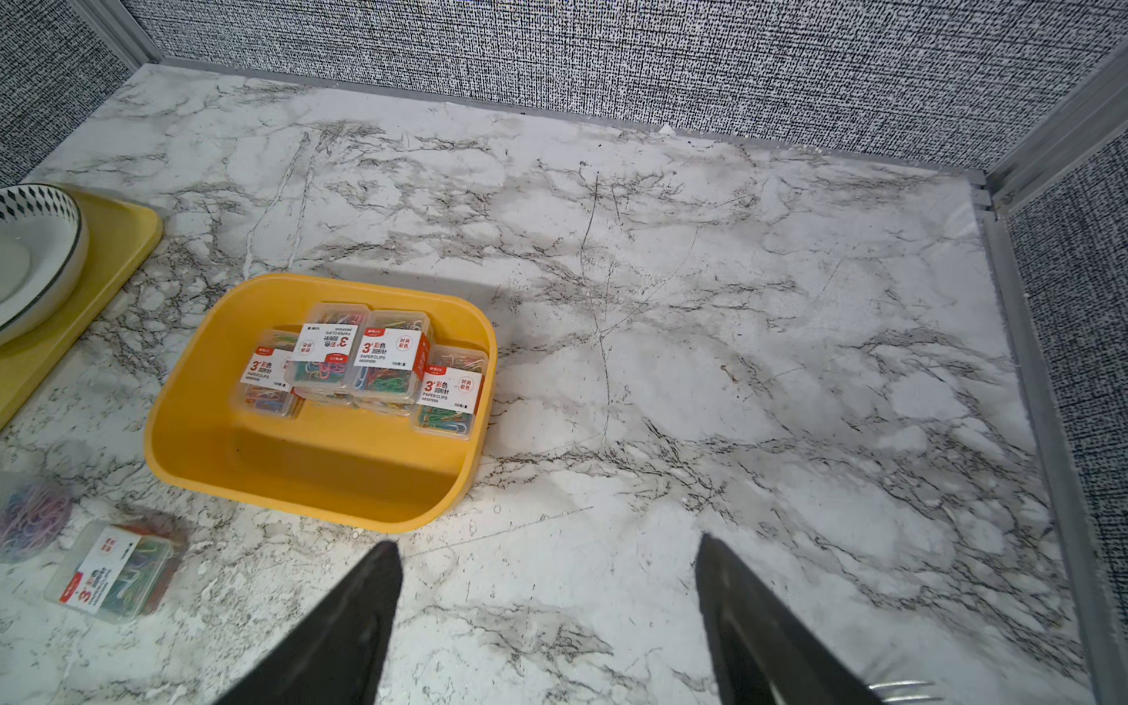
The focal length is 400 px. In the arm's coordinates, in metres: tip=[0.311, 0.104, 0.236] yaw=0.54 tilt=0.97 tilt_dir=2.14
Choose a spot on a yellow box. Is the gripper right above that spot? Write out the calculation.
Yellow box: at (346, 466)
Where the gripper would land: (561, 573)
Offset right in the picture ≈ -0.179 m
Offset up in the picture ≈ 0.071 m
Picture right, in the arm's axes = (cos(yaw), sin(yaw)) = (cos(0.54), sin(0.54)) = (0.858, 0.514)
Picture up, in the arm's axes = (-sin(yaw), cos(yaw)) = (-0.514, 0.858)
Move = offset right × picture right + offset up × picture up = -0.179 × (0.858, 0.514) + 0.071 × (-0.514, 0.858) = (-0.190, -0.031) m
Target = tip + move = (0.311, 0.104) + (-0.190, -0.031) = (0.121, 0.073) m
Distance to move = √((-0.190)² + (-0.031)²) = 0.193 m
Lined up (within 0.02 m)? 0.193 ≥ 0.02, so no
